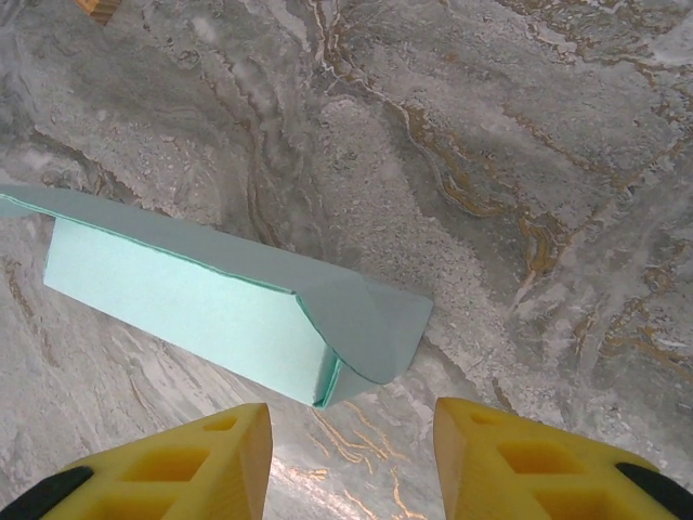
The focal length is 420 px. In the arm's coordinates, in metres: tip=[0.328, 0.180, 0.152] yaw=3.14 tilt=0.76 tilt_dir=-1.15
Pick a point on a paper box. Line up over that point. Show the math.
Paper box: pixel (297, 324)
Going straight down, the gripper lands at: (447, 386)
Offset right in the image ≈ -0.029 m
Offset up in the image ≈ 0.025 m
Image right, in the arm's axes = (cos(yaw), sin(yaw)) = (cos(3.14), sin(3.14)) = (-1.000, 0.002)
Image up, in the arm's axes = (-sin(yaw), cos(yaw)) = (-0.002, -1.000)
Move = offset right × image right + offset up × image up = -0.029 × (-1.000, 0.002) + 0.025 × (-0.002, -1.000) = (0.029, -0.025) m
Goal = tip + move = (0.328, 0.180) + (0.029, -0.025) = (0.357, 0.155) m
Distance to move = √(0.029² + (-0.025)²) = 0.038 m
Lined up already (within 0.02 m)? 0.038 ≥ 0.02, so no
